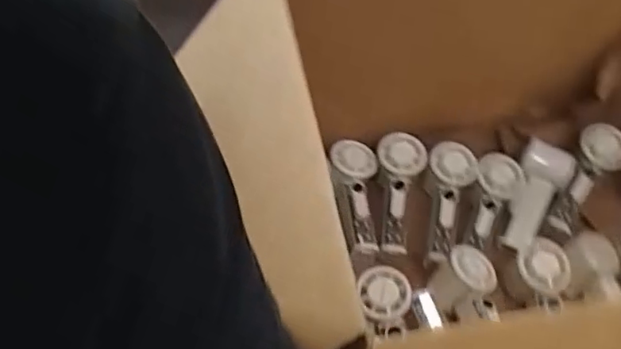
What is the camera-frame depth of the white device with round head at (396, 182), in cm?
73.8
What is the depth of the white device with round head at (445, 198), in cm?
75.2
